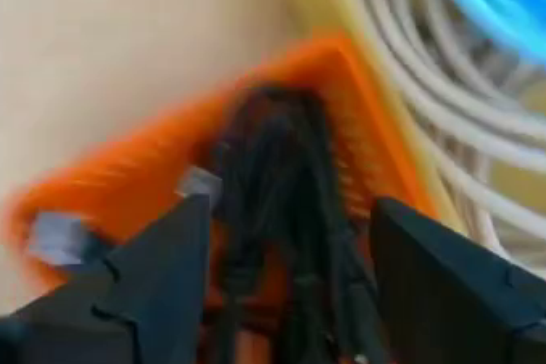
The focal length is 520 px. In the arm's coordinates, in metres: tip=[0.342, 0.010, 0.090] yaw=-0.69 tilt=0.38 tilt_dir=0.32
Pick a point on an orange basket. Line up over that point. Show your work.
Orange basket: at (150, 169)
Where the gripper would land: (232, 181)
Gap right in the image ≈ -0.026 m
Gap up in the image ≈ 0.003 m
Image right, in the arm's axes = (cos(yaw), sin(yaw)) = (cos(-0.69), sin(-0.69)) = (0.771, -0.637)
Image up, in the arm's axes = (-sin(yaw), cos(yaw)) = (0.637, 0.771)
Move = gap right * image right + gap up * image up = -0.026 * (0.771, -0.637) + 0.003 * (0.637, 0.771) = (-0.018, 0.019) m
Target = tip + move = (0.342, 0.010) + (-0.018, 0.019) = (0.324, 0.029) m
Length of the move = sqrt((-0.018)^2 + 0.019^2) = 0.026 m
Lined up before moving (within 0.02 m)? 0.026 >= 0.02, so no
